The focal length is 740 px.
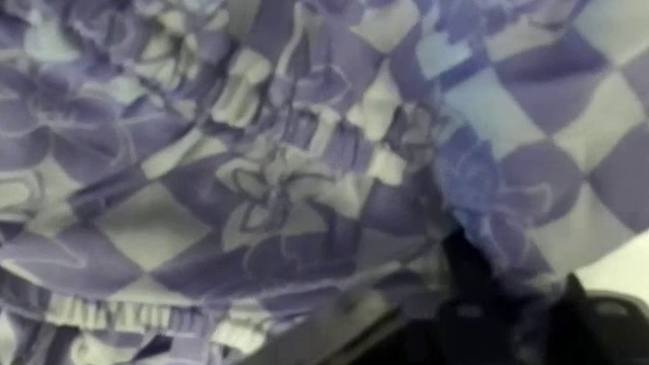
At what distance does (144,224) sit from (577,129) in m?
0.085

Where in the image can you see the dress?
(213, 173)

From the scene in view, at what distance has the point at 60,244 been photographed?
0.150m

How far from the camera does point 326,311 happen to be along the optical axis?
0.405ft

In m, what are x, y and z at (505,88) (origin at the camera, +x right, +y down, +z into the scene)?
(0.032, -0.017, 0.131)

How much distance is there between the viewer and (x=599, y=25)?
0.124m

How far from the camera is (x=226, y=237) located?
0.501 ft

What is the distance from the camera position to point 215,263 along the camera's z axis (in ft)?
0.499

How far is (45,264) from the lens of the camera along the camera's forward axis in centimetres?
14.9

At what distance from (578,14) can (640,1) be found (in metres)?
0.010

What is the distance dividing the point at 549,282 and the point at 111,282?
84 millimetres

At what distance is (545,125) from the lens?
0.420 ft

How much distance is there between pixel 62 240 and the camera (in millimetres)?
150

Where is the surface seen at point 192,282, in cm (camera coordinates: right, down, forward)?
(-2.6, 2.0, 15.1)

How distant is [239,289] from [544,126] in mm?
68
